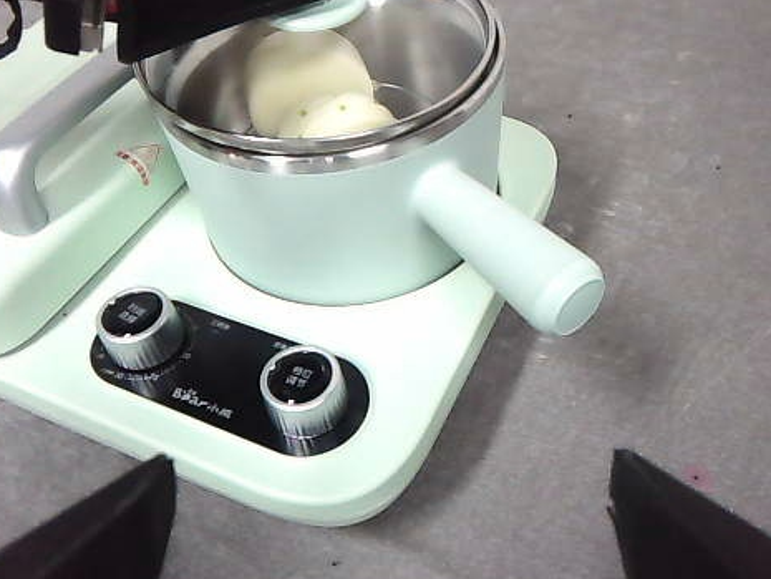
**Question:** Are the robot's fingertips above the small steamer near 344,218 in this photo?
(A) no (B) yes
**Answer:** A

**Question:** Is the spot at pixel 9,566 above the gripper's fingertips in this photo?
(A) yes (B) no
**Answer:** B

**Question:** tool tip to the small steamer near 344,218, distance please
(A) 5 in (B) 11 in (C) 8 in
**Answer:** C

